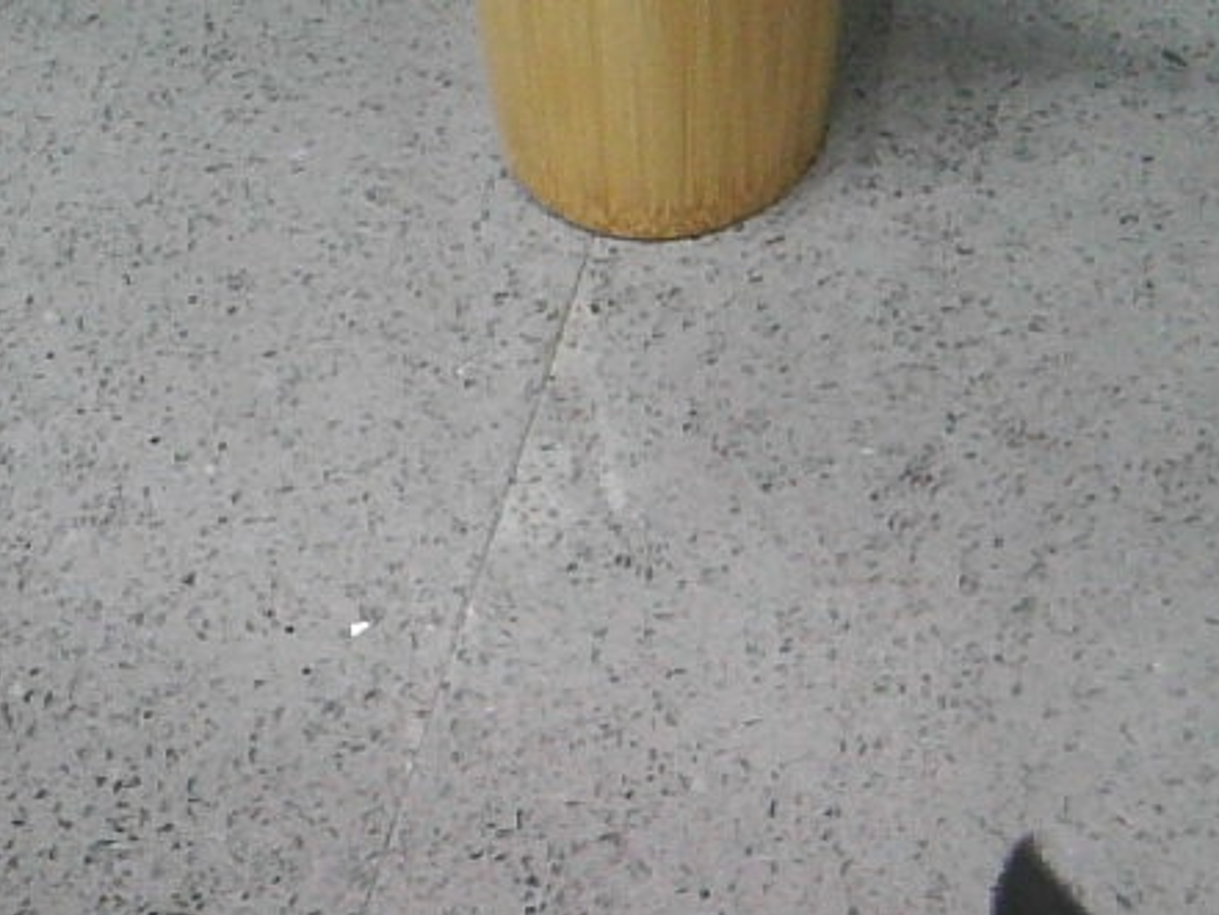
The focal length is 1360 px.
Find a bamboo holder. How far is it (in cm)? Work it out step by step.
Position in the image: (656, 117)
Edge pixels: (498, 118), (825, 118)
Span in the image = 825 − 498 = 327 px
Actual span ≈ 7.4 cm
Distance from the camera = focal length × actual span ÷ span in the image = 1360 × 7.4 ÷ 327 = 30.8 cm
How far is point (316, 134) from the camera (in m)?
0.342
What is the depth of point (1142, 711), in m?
0.258
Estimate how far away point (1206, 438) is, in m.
0.282
